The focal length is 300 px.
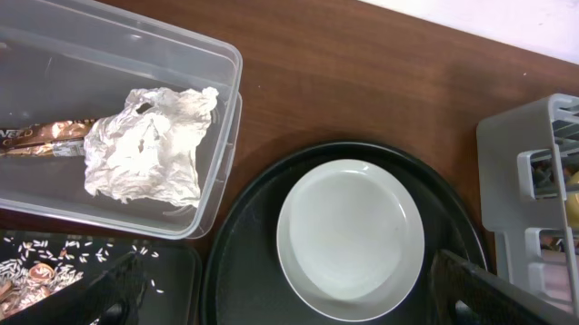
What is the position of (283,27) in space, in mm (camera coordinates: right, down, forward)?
(-9, -193, 422)

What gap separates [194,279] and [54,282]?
132 mm

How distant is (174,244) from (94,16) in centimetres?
24.0

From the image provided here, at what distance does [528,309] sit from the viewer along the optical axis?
0.06m

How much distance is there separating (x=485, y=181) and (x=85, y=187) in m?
0.51

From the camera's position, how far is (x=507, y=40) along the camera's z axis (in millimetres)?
506

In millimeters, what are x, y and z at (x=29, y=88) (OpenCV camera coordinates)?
(-289, -82, 327)

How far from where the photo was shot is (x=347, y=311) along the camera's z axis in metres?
0.34

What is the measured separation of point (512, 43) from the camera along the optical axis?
0.51 meters

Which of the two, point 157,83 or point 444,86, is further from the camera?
point 444,86

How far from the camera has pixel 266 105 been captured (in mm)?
389

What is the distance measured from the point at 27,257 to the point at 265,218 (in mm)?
240

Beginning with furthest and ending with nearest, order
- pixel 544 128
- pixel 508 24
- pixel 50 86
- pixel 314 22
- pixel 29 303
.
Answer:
pixel 508 24 > pixel 314 22 > pixel 544 128 > pixel 50 86 > pixel 29 303

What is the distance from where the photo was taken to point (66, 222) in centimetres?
30.8

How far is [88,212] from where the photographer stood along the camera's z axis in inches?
12.15

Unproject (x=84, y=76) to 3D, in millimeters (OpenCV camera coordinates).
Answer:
(-239, -100, 343)

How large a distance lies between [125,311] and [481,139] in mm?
501

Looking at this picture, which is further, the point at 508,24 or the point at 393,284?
the point at 508,24

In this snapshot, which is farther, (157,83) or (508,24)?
(508,24)

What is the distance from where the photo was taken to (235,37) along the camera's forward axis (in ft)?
1.32

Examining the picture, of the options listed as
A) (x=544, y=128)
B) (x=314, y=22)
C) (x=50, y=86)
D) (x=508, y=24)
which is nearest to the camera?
(x=50, y=86)

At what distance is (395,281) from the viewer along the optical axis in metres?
0.36

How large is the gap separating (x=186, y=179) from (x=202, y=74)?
125mm
